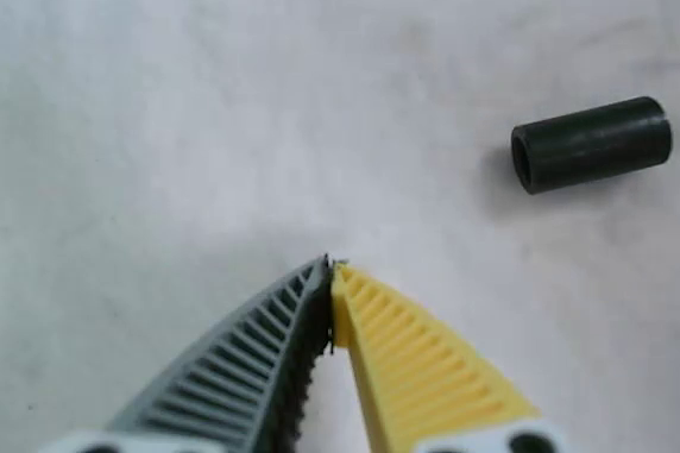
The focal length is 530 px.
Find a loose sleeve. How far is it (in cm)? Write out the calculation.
Location: (591, 144)
Edges: (583, 111), (599, 178)
Apparent size = √((599 - 583)² + (178 - 111)²) = 69 px
Real size ≈ 1.7 cm
Depth = focal length × real size / apparent size = 530 × 1.7 / 69 = 13.1 cm
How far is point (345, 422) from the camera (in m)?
0.135
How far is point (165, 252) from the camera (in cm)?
14.8
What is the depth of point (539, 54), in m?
0.151
